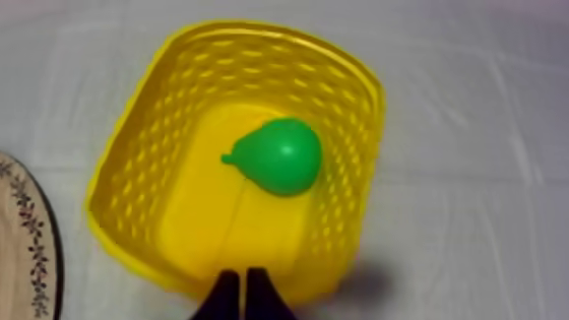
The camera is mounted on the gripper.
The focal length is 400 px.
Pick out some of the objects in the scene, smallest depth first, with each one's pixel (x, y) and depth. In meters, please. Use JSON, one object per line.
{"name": "green toy pear", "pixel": [283, 155], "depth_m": 0.324}
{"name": "yellow plastic basket", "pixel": [162, 199], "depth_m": 0.349}

